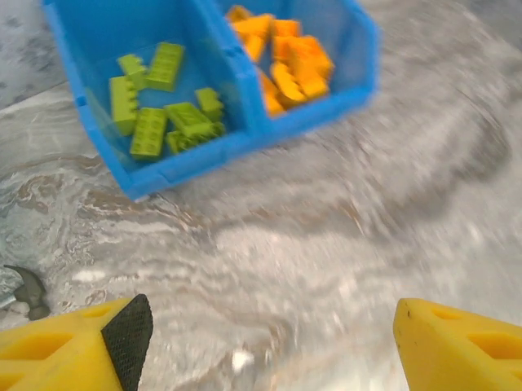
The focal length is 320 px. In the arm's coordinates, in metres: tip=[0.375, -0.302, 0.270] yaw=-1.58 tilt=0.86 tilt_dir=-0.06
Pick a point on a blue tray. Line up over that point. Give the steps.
Blue tray: pixel (96, 32)
Where the gripper would land: (255, 331)
Error right in the image ≈ -0.203 m
Error up in the image ≈ 0.340 m
Image right, in the arm's axes = (cos(yaw), sin(yaw)) = (cos(-1.58), sin(-1.58)) = (-0.009, -1.000)
Image up, in the arm's axes = (-sin(yaw), cos(yaw)) = (1.000, -0.009)
Move = error right * image right + error up * image up = -0.203 * (-0.009, -1.000) + 0.340 * (1.000, -0.009) = (0.342, 0.200) m
New position = tip + move = (0.375, -0.302) + (0.342, 0.200) = (0.717, -0.102) m
Distance to move = sqrt(0.342^2 + 0.200^2) = 0.396 m
Lined up before moving (within 0.02 m)? 0.396 >= 0.02, so no
